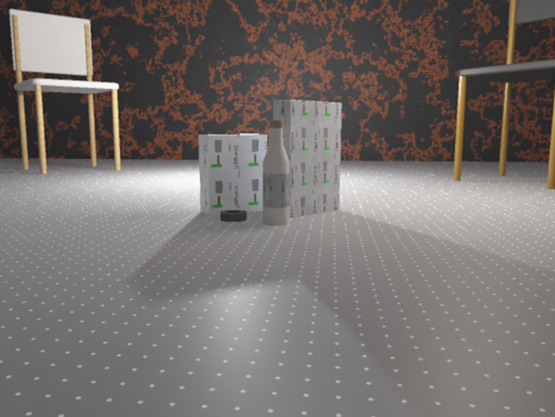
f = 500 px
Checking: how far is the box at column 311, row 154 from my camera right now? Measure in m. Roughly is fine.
It's roughly 1.2 metres from the lens.
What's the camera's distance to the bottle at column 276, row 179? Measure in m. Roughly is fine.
Maybe 1.1 metres.
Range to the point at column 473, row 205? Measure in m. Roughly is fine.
1.4 metres from the camera.
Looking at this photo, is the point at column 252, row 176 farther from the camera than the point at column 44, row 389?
Yes
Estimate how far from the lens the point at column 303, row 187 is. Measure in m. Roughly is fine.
Somewhere near 1.2 metres.
